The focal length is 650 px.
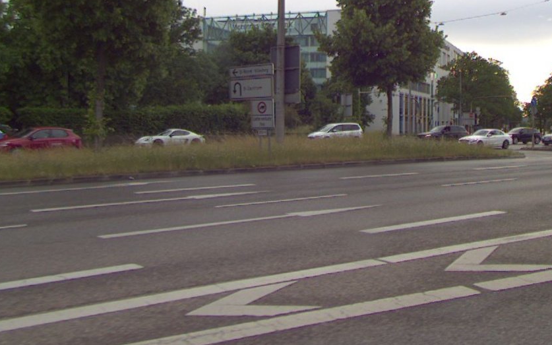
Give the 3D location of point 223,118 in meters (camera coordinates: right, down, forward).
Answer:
(-4.30, -4.34, 53.98)

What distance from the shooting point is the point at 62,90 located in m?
43.2

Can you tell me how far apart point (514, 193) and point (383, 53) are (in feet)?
55.6

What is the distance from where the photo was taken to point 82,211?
10022mm

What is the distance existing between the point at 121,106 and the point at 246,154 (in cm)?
2558

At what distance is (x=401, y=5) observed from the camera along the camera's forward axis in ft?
92.2

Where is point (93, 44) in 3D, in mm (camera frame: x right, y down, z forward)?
(-5749, -3910, 20631)

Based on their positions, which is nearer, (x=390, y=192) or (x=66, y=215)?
(x=66, y=215)

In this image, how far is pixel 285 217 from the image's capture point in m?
8.98

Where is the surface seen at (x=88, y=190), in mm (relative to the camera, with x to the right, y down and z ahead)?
(-3736, 319, 13305)

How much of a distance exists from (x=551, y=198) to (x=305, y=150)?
13.1m

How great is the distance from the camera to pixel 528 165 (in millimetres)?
18100

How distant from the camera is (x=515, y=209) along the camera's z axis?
9.32 metres

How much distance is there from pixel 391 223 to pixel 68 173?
1148 cm

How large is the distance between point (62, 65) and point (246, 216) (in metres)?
37.1

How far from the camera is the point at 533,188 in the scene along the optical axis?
11875 mm

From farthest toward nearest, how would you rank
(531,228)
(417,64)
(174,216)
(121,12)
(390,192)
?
(417,64) > (121,12) > (390,192) > (174,216) > (531,228)

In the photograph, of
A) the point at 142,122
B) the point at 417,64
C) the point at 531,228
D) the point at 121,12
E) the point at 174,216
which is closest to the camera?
the point at 531,228

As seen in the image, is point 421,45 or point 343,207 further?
point 421,45

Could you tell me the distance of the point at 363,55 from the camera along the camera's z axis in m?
28.1

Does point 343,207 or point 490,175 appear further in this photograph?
point 490,175

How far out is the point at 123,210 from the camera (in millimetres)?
9945

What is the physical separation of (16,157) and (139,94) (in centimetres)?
3414
